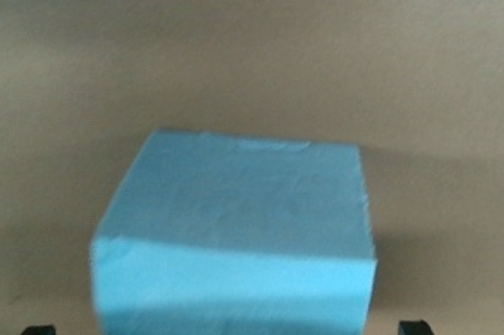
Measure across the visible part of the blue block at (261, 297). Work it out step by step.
Real size ~ 5.9 cm
Opposite edges: (92, 283), (367, 307)
Size in pixels = sqrt((367 - 92)**2 + (307 - 283)**2) = 276 px
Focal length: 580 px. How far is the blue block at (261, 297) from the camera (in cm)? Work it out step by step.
Depth = focal length * real size / size in pixels = 580 * 5.9 / 276 = 12.4 cm
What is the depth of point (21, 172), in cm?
17.7
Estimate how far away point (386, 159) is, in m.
0.167
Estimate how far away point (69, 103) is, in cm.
16.7
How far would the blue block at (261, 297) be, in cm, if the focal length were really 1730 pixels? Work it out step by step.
Depth = focal length * real size / size in pixels = 1730 * 5.9 / 276 = 37.0 cm
